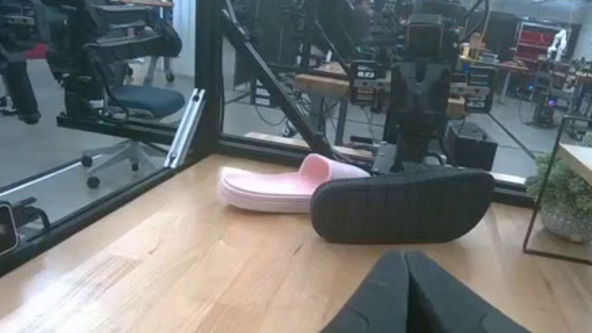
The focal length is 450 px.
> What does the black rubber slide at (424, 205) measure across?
Something like 86 mm.
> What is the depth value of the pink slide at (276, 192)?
It's about 568 mm away.
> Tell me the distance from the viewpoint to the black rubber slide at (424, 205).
Close to 528 mm.
